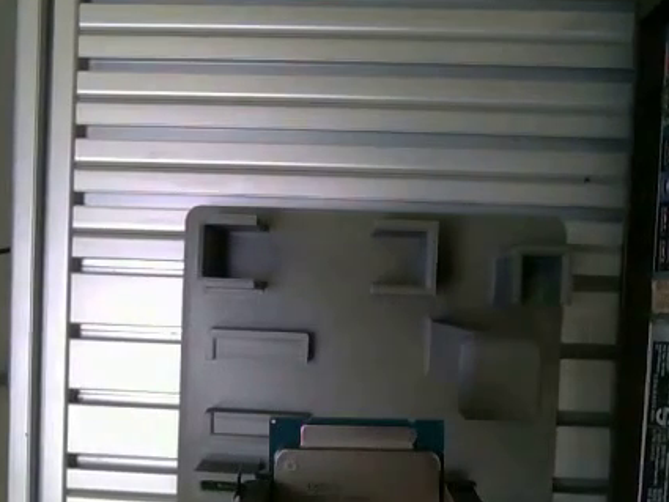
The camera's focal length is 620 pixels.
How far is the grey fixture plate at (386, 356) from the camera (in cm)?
35.7
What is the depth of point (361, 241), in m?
0.356
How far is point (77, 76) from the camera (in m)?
0.368
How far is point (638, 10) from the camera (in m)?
0.333
